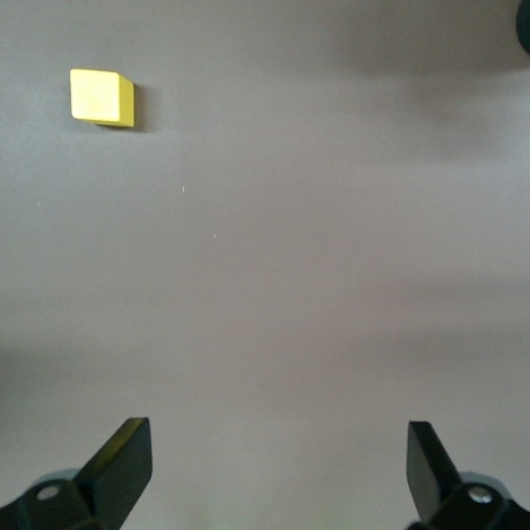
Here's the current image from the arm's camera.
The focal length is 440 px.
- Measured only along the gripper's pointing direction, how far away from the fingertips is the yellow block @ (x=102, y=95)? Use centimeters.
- About 31.7 centimeters
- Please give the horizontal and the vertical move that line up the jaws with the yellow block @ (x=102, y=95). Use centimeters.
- Left by 20.6 centimeters, then up by 21.0 centimeters
